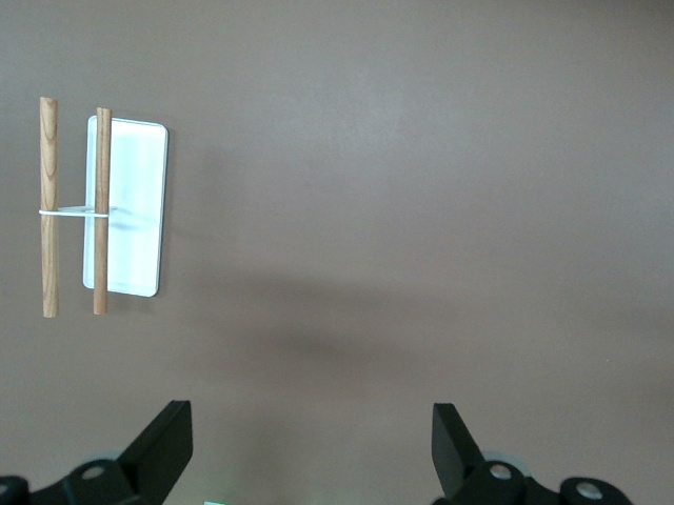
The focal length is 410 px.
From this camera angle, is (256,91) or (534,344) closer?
(256,91)

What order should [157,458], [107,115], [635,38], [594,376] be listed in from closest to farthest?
[157,458], [107,115], [635,38], [594,376]

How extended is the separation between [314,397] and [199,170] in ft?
1.19

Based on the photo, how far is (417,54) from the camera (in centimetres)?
52.1

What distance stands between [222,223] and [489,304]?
38.9 centimetres

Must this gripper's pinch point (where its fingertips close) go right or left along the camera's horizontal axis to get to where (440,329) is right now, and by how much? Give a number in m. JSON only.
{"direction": "right", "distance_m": 0.153}

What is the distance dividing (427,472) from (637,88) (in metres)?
0.61

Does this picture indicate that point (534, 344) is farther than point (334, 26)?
Yes

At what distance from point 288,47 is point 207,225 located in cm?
25.9

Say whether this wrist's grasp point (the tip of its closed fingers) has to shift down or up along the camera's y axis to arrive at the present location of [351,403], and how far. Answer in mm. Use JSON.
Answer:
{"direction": "down", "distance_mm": 155}

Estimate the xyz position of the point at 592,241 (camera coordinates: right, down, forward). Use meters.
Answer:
(0.344, -0.021, 0.552)

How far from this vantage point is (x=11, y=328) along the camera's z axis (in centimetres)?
60.5

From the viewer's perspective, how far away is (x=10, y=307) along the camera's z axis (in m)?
0.60

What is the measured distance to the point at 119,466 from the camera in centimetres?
10.5

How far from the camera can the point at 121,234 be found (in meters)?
0.57

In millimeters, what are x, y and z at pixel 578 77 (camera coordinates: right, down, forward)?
(306, -231, 518)

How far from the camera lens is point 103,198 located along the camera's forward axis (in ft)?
1.52

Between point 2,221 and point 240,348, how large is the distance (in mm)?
384

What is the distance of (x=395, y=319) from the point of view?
581 mm

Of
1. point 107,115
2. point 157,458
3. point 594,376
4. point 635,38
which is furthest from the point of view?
point 594,376

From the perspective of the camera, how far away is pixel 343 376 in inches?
23.54

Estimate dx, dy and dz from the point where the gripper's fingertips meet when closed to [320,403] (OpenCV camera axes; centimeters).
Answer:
(-1.9, 15.6, 44.2)

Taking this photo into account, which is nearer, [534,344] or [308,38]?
[308,38]

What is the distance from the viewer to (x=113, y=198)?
1.840ft

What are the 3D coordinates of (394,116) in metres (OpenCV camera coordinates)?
(0.071, -0.185, 0.535)

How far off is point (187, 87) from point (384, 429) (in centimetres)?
55.8

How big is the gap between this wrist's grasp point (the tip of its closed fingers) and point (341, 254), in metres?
0.41
